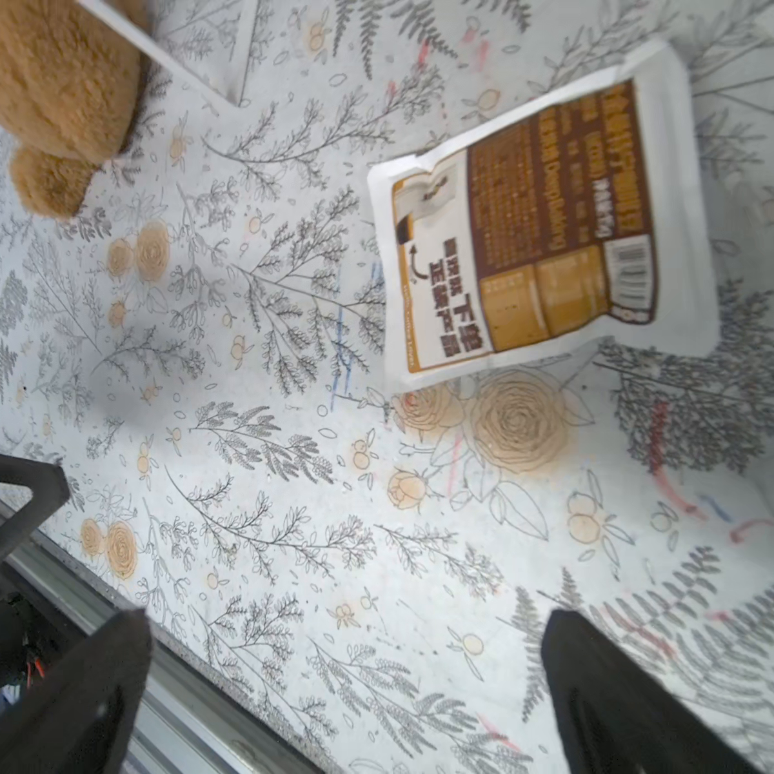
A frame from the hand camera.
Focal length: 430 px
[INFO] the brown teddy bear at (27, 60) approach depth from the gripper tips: 9.0 inches.
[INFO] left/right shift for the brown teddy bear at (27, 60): Left 7.1 inches.
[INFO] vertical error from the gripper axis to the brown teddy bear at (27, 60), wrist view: Up 5.2 inches.
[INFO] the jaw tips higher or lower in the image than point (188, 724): Higher.
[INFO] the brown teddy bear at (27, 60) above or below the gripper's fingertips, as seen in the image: Above.
